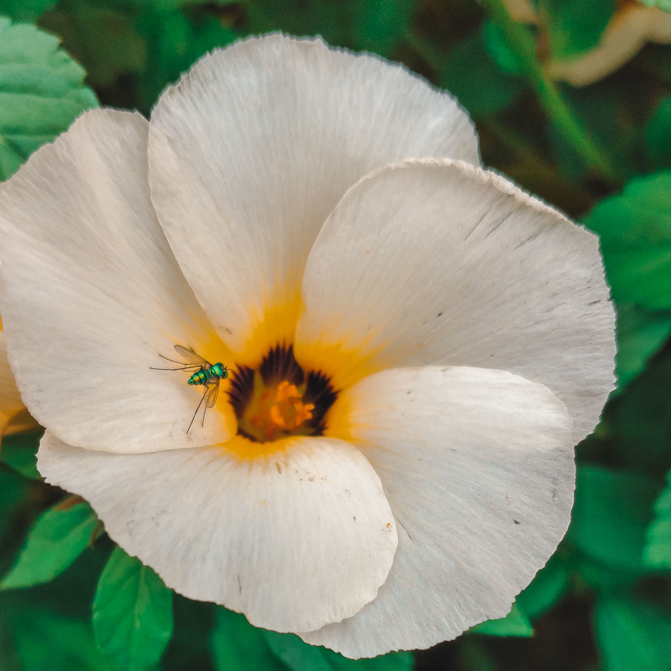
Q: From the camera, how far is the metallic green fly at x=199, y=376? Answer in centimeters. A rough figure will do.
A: Close to 9 cm.
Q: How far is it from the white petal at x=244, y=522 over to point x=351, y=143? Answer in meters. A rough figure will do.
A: About 0.03 m.
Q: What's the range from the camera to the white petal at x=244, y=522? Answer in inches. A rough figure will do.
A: Depth: 3 in.
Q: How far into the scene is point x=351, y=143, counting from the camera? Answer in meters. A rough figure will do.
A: I'd estimate 0.09 m.
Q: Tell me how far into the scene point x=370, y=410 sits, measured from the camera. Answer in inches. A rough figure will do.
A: I'd say 4 in.
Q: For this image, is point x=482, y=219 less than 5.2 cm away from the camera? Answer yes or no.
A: No
